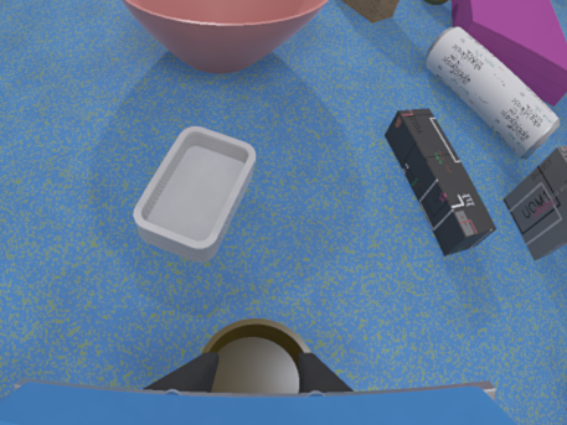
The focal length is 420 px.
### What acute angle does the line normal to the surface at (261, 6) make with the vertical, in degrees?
56

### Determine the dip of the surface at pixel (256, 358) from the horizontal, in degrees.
0

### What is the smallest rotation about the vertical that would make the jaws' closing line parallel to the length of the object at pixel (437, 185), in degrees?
72

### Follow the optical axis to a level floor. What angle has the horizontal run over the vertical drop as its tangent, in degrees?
31

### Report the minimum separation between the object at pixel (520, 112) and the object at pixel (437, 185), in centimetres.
6.6

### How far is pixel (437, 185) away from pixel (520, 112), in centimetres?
12.5

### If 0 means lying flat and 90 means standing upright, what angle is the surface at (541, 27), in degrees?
0

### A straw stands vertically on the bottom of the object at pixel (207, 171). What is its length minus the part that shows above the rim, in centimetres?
1.6

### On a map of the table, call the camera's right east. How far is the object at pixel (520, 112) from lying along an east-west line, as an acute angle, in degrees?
51

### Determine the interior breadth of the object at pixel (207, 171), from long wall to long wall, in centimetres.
4.5

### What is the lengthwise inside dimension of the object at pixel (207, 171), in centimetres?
7.5

